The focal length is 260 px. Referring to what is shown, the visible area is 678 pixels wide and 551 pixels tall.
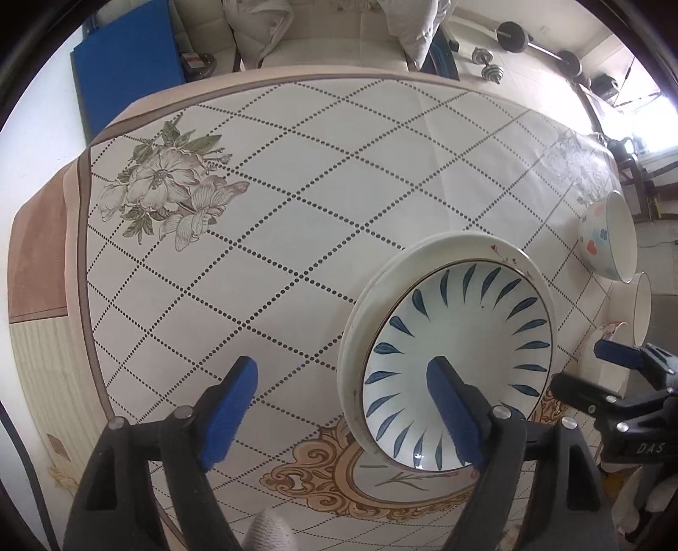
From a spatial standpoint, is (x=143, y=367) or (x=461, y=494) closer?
(x=143, y=367)

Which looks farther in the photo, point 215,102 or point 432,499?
point 432,499

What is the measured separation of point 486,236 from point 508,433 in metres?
0.152

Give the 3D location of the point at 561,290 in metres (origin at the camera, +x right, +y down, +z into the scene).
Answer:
(0.260, 0.003, 0.224)

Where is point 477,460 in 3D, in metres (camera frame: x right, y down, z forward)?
(0.044, 0.055, 0.061)

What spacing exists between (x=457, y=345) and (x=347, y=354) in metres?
0.095

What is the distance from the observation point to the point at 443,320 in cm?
19.0

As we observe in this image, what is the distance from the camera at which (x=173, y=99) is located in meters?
0.191

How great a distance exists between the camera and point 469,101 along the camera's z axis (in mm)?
211

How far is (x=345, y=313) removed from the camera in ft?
0.685

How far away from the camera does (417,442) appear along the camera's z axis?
0.186 meters

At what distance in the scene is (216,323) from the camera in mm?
202

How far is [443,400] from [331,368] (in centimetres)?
12.4

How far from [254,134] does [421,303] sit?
0.206m

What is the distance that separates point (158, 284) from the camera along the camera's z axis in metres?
0.198

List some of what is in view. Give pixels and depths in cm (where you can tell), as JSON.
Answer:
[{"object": "cream sofa", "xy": [331, 39]}, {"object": "bright window", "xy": [652, 130]}, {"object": "blue mat", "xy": [127, 68]}, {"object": "desk", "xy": [295, 178], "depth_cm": 20.4}]

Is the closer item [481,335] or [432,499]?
[481,335]

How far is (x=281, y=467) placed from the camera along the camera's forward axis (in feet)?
0.682
